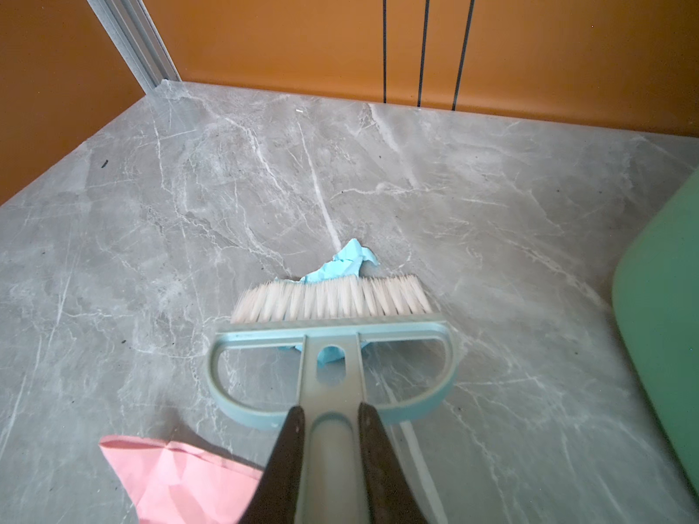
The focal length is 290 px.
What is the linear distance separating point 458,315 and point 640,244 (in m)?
0.083

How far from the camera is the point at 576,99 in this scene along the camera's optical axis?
0.259 metres

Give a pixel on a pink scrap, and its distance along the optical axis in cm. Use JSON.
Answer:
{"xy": [176, 476], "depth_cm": 13.6}

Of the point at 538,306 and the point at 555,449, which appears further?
the point at 538,306

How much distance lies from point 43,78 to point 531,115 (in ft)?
1.710

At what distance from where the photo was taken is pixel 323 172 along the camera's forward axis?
9.57 inches

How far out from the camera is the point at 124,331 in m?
0.182

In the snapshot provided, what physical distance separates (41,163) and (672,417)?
55.1cm

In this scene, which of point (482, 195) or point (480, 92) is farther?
point (480, 92)

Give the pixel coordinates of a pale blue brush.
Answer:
[331,345]

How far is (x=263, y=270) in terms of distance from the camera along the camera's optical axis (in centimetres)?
19.6

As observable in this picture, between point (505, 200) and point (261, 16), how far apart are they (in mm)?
306

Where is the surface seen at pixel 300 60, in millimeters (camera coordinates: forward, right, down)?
(326, -56, -215)

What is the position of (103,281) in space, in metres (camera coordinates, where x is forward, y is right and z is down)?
(0.206, -0.181, 0.013)

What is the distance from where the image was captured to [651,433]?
0.132 metres

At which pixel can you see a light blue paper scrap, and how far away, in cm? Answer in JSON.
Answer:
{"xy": [344, 265], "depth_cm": 18.6}

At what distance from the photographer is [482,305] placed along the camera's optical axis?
0.168 m

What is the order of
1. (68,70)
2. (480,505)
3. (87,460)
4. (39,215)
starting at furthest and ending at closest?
(68,70)
(39,215)
(87,460)
(480,505)

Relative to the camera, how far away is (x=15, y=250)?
0.768ft

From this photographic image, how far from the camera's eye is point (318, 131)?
276mm
